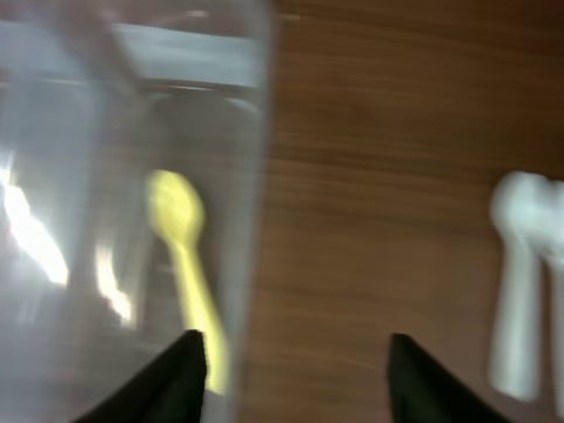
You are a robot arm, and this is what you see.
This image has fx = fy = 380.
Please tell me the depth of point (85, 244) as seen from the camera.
0.29 m, roughly.

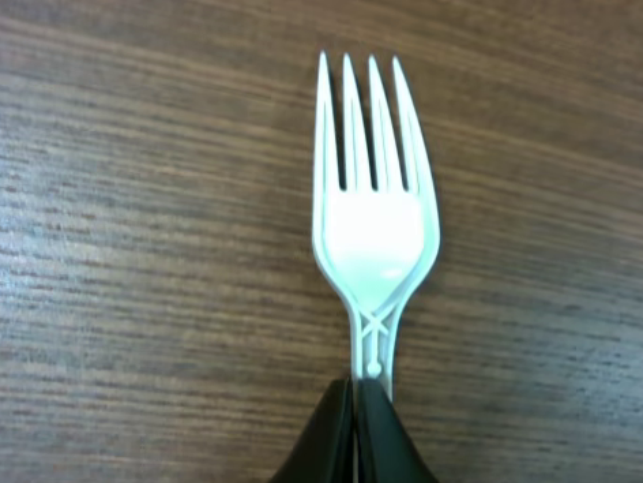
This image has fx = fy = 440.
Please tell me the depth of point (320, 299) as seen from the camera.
0.10 m, roughly.

